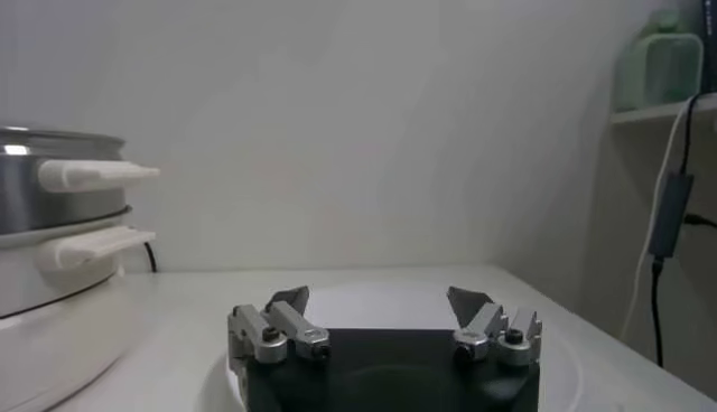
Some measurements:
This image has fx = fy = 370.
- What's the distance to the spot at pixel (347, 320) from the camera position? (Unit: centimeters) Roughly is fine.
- The camera is 44 cm from the spot at pixel (347, 320).
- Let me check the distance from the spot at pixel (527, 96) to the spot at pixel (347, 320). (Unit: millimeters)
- 543 mm or so.
